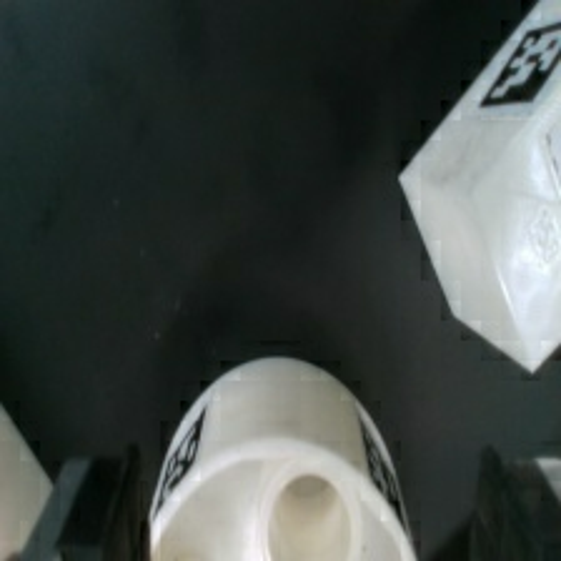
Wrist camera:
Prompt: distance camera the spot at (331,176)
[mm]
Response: Around 131 millimeters

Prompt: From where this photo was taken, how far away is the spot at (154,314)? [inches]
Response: Around 5.5 inches

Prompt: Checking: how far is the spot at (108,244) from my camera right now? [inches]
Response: Around 5.3 inches

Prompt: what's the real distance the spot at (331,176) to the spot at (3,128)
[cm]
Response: Around 10.7 centimeters

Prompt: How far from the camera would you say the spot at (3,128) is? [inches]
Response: Around 5.0 inches

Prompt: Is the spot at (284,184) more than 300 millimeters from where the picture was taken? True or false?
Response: False

